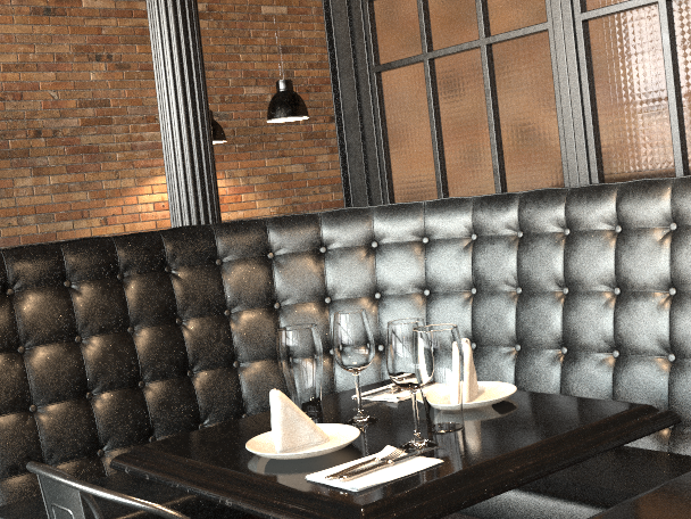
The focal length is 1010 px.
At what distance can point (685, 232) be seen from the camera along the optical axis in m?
2.66

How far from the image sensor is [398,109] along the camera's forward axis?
13.6 feet

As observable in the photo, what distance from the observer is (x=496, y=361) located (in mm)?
3143

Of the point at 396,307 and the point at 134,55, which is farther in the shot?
the point at 134,55

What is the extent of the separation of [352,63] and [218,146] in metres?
4.52

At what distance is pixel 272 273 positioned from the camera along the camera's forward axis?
344 centimetres

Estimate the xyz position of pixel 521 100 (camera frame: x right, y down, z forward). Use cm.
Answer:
(64, -58, 364)

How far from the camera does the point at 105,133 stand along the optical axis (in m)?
7.99

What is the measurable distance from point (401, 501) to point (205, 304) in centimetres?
179

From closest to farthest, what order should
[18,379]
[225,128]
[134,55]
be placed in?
1. [18,379]
2. [134,55]
3. [225,128]

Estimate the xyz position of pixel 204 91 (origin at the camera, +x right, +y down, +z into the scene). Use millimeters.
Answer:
(-555, -658, 3927)

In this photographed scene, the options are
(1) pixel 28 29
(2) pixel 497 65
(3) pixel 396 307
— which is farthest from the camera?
(1) pixel 28 29

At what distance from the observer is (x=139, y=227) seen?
26.8 feet

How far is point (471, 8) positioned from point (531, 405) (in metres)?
2.01

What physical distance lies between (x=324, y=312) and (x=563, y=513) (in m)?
1.27

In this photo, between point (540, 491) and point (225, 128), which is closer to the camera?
point (540, 491)

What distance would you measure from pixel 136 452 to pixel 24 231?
18.8 feet

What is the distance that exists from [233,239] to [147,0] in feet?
3.71

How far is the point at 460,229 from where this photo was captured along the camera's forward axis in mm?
3280

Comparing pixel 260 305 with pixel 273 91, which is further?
pixel 273 91

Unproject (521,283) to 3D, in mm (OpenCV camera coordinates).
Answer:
(539, 74, 3107)

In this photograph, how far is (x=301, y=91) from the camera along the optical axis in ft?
30.2

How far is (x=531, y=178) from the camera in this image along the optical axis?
3.66 meters
